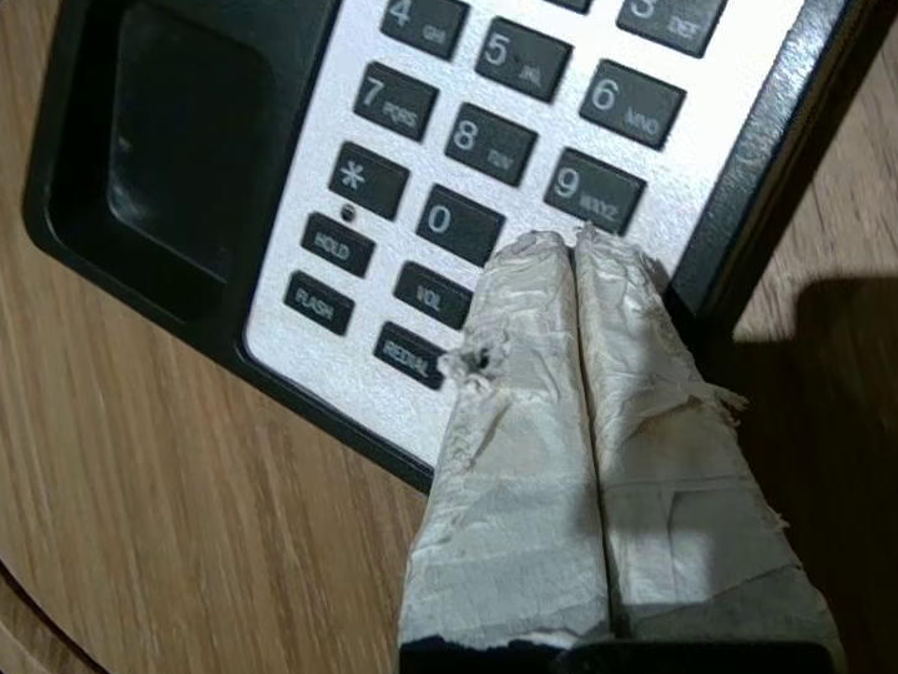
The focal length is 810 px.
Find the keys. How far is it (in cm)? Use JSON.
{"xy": [497, 60], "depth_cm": 13.5}
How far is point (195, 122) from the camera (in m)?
0.170
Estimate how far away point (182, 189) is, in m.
0.176
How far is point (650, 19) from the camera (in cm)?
12.3
